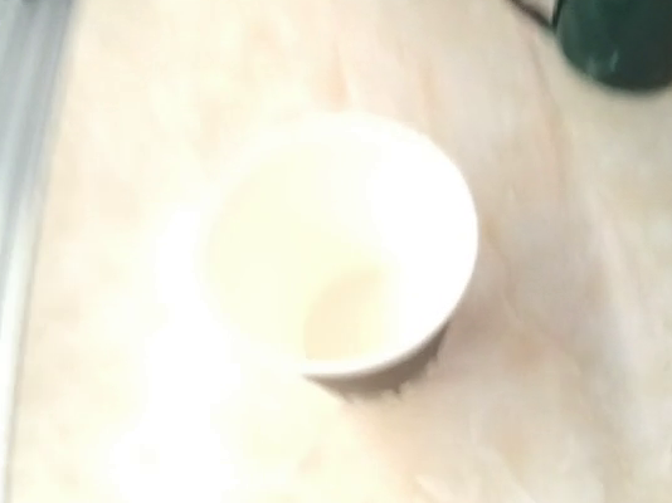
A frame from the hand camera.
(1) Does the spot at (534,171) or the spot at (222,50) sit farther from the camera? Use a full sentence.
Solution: Ranking the spot at (534,171) and the spot at (222,50) by depth, the farther comes out as the spot at (222,50).
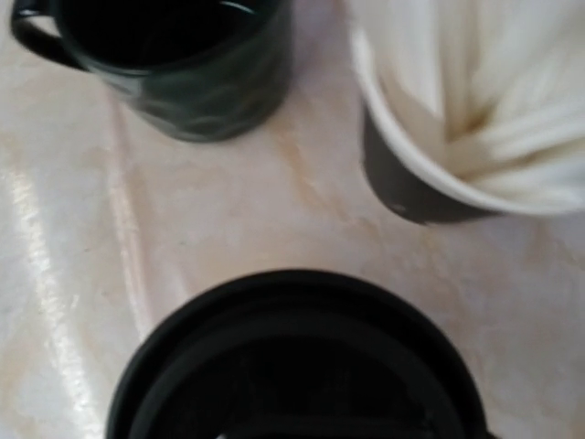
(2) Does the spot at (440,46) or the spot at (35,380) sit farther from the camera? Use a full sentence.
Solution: Ranking the spot at (440,46) and the spot at (35,380) by depth, the farther comes out as the spot at (35,380).
